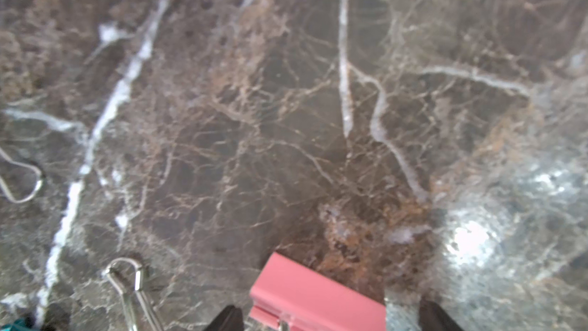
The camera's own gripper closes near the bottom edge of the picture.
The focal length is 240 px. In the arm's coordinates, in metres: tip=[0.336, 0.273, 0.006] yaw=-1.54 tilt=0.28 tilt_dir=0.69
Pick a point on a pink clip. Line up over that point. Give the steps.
Pink clip: at (314, 290)
Where the gripper would land: (328, 319)
Offset right in the image ≈ -0.006 m
Offset up in the image ≈ 0.013 m
Image right, in the arm's axes = (cos(yaw), sin(yaw)) = (cos(-1.54), sin(-1.54)) = (0.031, -1.000)
Image up, in the arm's axes = (-sin(yaw), cos(yaw)) = (1.000, 0.031)
Move = offset right × image right + offset up × image up = -0.006 × (0.031, -1.000) + 0.013 × (1.000, 0.031) = (0.013, 0.006) m
Target = tip + move = (0.336, 0.273) + (0.013, 0.006) = (0.349, 0.279) m
Distance to move = √(0.013² + 0.006²) = 0.014 m
Already lined up (within 0.02 m)? 0.014 < 0.02, so yes
